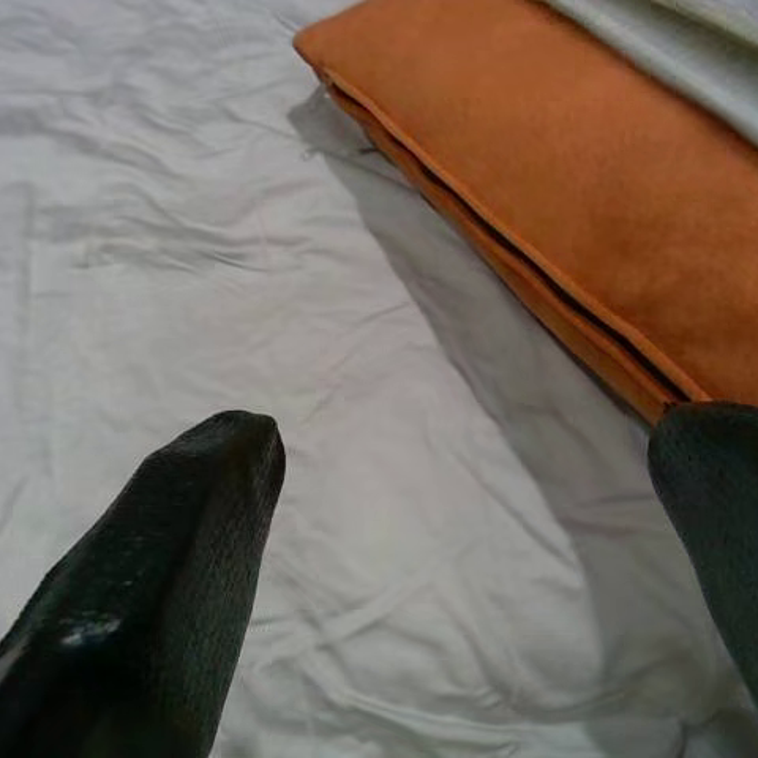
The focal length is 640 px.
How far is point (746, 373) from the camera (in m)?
0.217
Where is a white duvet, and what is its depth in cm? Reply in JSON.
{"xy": [165, 240], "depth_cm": 41.2}
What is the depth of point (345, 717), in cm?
30.5
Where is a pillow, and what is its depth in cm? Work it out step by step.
Position in the image: (692, 269)
Endpoints: (569, 346), (722, 123)
Size in the image = √((722 − 569)² + (346 − 123)²) = 270 px
Physical size ≈ 10.8 cm
Depth = focal length × physical size / size in the image = 640 × 10.8 / 270 = 25.6 cm
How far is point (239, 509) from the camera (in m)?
0.079
